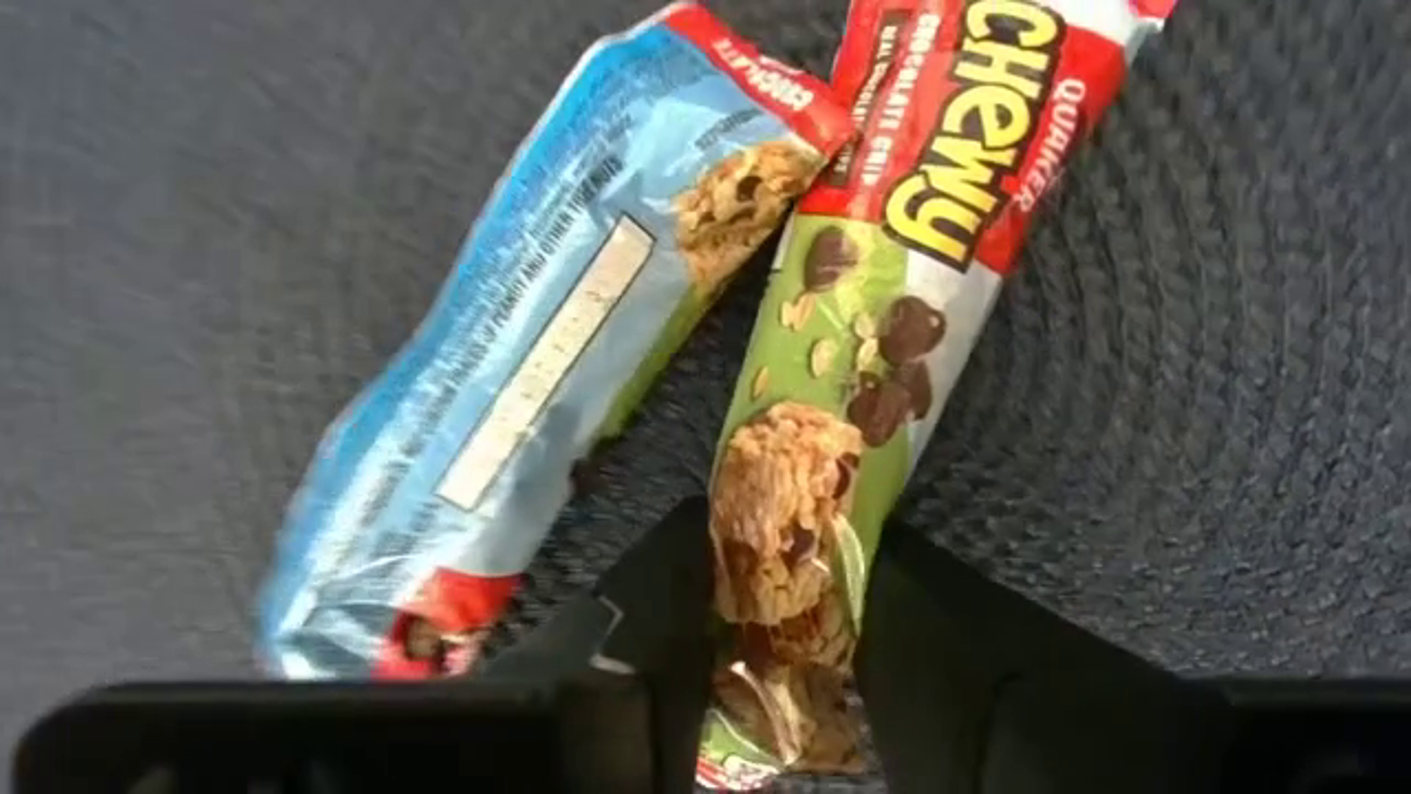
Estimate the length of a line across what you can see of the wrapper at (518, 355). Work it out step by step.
True size: about 3.0 cm
Edges: (439, 298), (618, 427)
Size in the image = sqrt((618 - 439)^2 + (427 - 298)^2) = 221 px
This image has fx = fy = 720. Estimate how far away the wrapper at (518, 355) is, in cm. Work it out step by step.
Depth = focal length * true size / size in the image = 720 * 3.0 / 221 = 9.8 cm
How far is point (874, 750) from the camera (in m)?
0.088
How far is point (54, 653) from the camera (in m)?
0.137
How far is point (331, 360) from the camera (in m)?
0.121
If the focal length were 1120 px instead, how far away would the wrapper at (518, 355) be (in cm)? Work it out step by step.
Depth = focal length * true size / size in the image = 1120 * 3.0 / 221 = 15.2 cm
